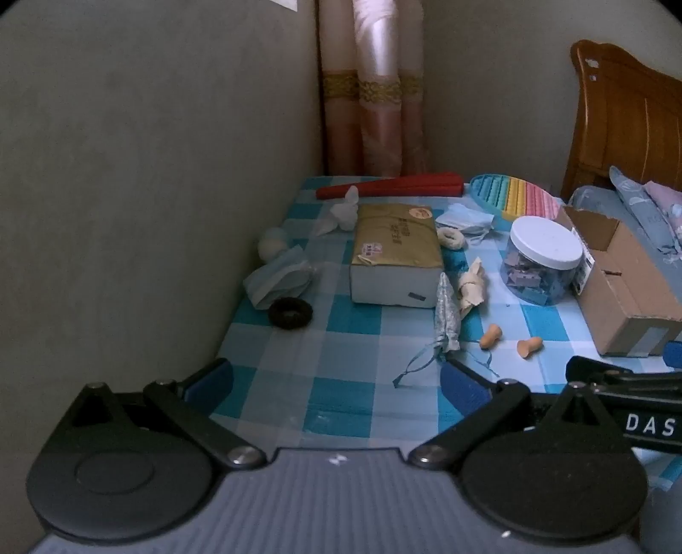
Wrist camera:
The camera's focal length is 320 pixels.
The direct distance between the surface at (370, 82) and the surface at (212, 165) works out to 435 millimetres.
The direct distance between the surface at (189, 38) and the surface at (546, 148) works out to 1327 millimetres.
The direct distance between the surface at (604, 244) and the surface at (127, 316) works out to 616 millimetres.
The z-distance from the camera to the surface at (189, 38) is 185 millimetres.
Seen from the camera, the surface at (546, 148) lies at a depth of 1006 millimetres.
Of the surface at (480, 285) and the surface at (604, 244), the more remote from the camera is the surface at (604, 244).
The surface at (212, 165) appears at a camera distance of 273 millimetres.
Relative to the camera, the surface at (127, 316) sits at a depth of 181 millimetres.
